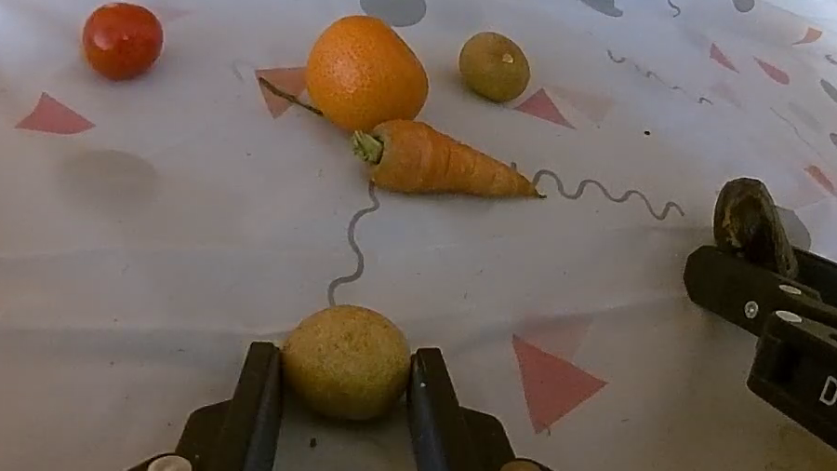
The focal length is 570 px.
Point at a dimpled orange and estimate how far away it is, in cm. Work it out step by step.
Position in the image: (365, 72)
Endpoints: (321, 114), (405, 43)
Apparent size = √((405 − 321)² + (114 − 43)²) = 110 px
Physical size ≈ 3.5 cm
Distance = focal length × physical size ÷ apparent size = 570 × 3.5 ÷ 110 = 18.1 cm
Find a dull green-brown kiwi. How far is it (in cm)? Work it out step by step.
Position in the image: (494, 67)
Endpoints: (460, 50), (528, 84)
Apparent size = √((528 − 460)² + (84 − 50)²) = 76 px
Physical size ≈ 2.9 cm
Distance = focal length × physical size ÷ apparent size = 570 × 2.9 ÷ 76 = 21.8 cm
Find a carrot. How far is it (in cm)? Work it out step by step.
Position in the image: (444, 170)
Endpoints: (446, 195), (448, 135)
Apparent size = √((448 − 446)² + (195 − 135)²) = 60 px
Physical size ≈ 1.7 cm
Distance = focal length × physical size ÷ apparent size = 570 × 1.7 ÷ 60 = 16.1 cm
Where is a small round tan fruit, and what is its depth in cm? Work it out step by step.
Position in the image: (346, 372)
Endpoints: (282, 364), (410, 364)
Apparent size = 410 − 282 = 128 px
Physical size ≈ 2.6 cm
Distance = focal length × physical size ÷ apparent size = 570 × 2.6 ÷ 128 = 11.6 cm
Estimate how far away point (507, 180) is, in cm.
17.1
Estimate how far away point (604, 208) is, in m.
0.179
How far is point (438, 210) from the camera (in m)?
0.165
